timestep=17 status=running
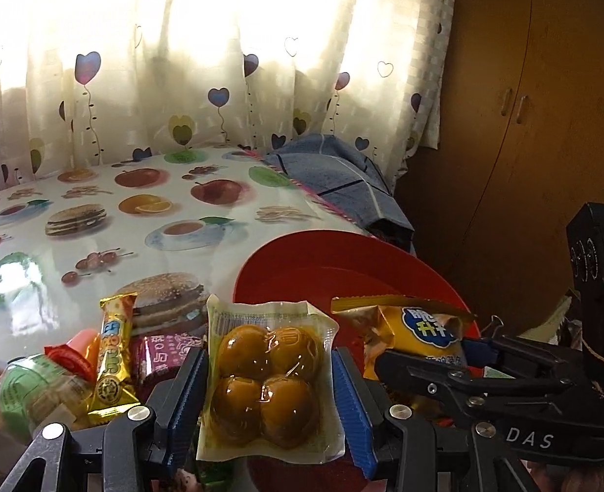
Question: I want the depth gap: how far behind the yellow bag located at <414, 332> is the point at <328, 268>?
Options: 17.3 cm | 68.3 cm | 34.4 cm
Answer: 17.3 cm

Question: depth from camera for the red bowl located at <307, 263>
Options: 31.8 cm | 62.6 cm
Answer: 31.8 cm

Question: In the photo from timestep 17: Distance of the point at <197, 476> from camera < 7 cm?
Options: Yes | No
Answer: No

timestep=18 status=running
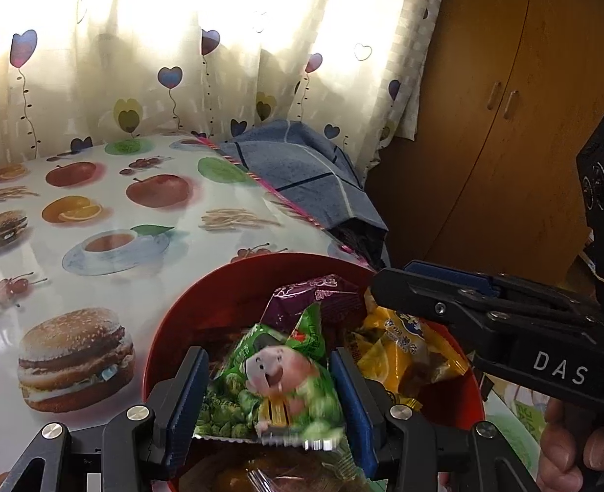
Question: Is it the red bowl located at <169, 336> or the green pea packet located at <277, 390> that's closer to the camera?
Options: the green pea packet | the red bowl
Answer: the green pea packet

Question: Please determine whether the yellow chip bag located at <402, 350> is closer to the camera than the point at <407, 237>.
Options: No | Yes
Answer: Yes

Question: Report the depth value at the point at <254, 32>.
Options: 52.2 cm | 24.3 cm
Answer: 52.2 cm

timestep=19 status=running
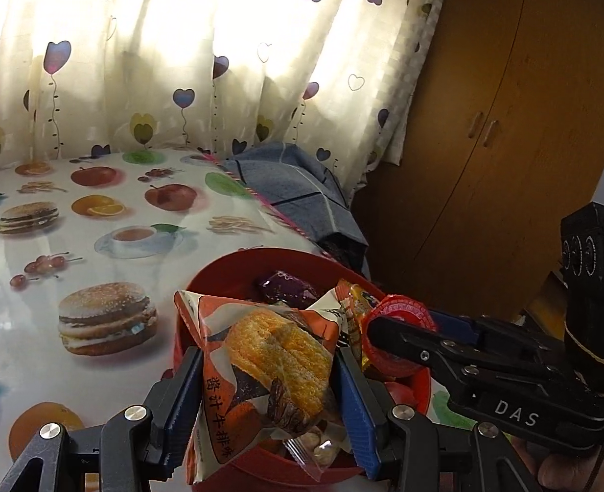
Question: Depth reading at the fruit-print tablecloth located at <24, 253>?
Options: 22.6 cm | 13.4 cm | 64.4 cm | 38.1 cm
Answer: 22.6 cm

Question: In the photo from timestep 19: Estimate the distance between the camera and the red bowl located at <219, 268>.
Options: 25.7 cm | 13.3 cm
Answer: 25.7 cm

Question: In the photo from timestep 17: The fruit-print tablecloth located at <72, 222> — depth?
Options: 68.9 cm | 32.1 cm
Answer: 32.1 cm

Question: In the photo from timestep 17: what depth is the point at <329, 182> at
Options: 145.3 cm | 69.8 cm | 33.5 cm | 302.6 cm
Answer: 69.8 cm

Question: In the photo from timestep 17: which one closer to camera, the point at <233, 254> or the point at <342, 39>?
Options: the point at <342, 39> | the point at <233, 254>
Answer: the point at <233, 254>

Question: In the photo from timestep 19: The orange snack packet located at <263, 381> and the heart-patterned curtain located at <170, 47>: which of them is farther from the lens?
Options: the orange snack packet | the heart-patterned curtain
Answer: the heart-patterned curtain

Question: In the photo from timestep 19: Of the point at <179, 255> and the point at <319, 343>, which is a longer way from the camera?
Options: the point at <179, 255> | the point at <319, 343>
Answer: the point at <179, 255>

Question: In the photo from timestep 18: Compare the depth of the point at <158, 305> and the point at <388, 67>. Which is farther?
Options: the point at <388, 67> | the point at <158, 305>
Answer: the point at <388, 67>

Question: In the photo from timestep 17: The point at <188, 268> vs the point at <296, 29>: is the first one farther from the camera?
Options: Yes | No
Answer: No

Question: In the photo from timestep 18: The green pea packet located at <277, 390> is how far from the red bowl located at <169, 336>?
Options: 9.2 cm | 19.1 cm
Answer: 9.2 cm

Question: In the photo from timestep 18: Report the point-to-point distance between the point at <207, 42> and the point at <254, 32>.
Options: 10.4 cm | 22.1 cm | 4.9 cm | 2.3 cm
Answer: 10.4 cm

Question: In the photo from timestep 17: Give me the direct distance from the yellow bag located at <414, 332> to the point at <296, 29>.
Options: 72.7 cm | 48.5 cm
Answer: 72.7 cm

